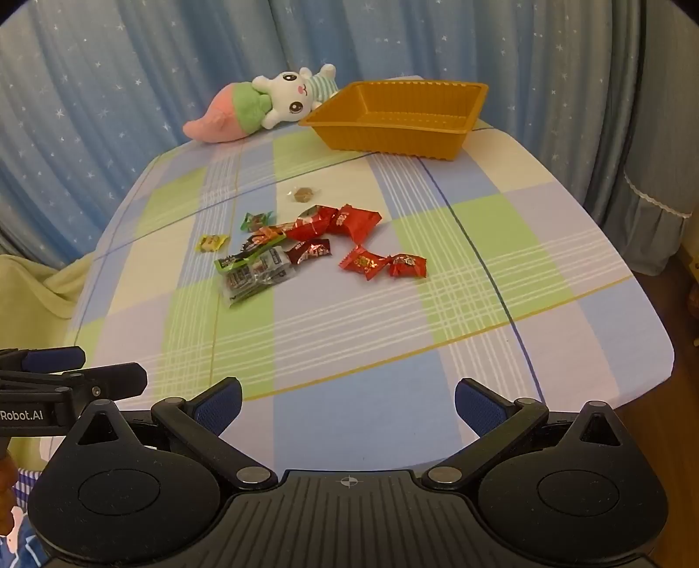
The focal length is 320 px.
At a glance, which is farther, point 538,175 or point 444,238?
point 538,175

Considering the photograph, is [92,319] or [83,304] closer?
[92,319]

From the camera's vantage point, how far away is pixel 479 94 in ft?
1.371

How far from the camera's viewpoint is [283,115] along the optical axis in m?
0.612

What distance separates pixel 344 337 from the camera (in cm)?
30.2

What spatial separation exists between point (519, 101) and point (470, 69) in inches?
7.29

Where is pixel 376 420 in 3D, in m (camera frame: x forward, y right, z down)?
(0.249, 0.022, 0.093)

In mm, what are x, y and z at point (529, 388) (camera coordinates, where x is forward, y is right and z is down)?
(231, 147, 69)

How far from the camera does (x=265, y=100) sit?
0.590 meters

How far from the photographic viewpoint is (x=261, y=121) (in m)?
0.619

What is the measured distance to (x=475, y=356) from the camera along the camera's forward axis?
26.0 cm

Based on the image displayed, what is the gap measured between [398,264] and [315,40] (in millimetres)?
798

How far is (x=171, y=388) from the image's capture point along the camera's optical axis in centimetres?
30.9

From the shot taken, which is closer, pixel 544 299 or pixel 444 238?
pixel 544 299

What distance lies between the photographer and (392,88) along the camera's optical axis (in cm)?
52.3

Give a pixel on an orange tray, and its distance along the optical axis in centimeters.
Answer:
[393,131], 41.3 centimeters

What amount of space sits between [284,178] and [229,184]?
0.383ft

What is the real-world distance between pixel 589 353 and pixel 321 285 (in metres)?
0.275
